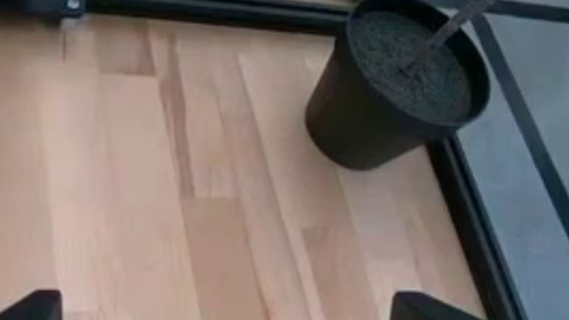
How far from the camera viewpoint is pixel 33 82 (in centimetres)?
49.2

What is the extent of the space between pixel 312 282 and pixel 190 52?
218mm

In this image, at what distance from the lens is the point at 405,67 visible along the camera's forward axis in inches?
21.41

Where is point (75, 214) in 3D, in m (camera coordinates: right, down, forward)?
(-0.144, 0.037, 0.454)

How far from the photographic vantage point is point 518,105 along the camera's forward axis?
2.28m

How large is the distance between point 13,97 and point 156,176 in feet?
0.39

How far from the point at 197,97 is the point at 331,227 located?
15.0 centimetres

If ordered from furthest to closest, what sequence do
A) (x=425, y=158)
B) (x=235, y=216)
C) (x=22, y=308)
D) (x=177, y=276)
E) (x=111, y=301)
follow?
(x=425, y=158), (x=235, y=216), (x=177, y=276), (x=111, y=301), (x=22, y=308)

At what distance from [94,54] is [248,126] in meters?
0.14

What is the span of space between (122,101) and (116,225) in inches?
4.25

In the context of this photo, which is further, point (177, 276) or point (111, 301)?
point (177, 276)

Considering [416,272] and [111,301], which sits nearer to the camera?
[111,301]

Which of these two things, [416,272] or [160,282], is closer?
[160,282]

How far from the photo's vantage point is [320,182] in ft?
1.88

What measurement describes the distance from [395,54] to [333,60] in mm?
47

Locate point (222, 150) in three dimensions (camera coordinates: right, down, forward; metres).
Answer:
(-0.051, -0.007, 0.542)

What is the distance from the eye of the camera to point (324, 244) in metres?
0.54

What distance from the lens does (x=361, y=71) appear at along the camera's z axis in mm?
504

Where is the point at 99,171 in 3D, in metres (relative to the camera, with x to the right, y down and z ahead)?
(-0.134, 0.008, 0.479)

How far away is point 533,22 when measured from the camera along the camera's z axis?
8.406 ft

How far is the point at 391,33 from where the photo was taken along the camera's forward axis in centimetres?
56.0

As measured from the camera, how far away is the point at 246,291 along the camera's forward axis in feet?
1.59

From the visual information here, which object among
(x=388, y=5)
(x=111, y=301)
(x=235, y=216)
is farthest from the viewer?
(x=388, y=5)
